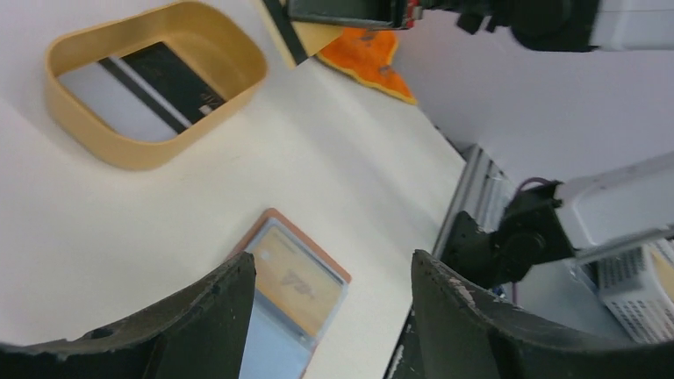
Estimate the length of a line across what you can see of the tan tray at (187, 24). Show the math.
Actual span ≈ 19.0 cm
Edge pixels: (53, 117), (263, 56)
Span in the image = √((263 - 53)² + (117 - 56)²) = 219 px
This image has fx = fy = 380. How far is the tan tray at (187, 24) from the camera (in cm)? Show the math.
Depth = focal length × actual span / span in the image = 380 × 19.0 / 219 = 33.0 cm
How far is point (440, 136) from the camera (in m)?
0.623
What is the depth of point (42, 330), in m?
0.217
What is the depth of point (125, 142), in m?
0.256
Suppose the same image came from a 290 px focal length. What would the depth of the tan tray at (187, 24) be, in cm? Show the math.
Depth = focal length × actual span / span in the image = 290 × 19.0 / 219 = 25.2 cm
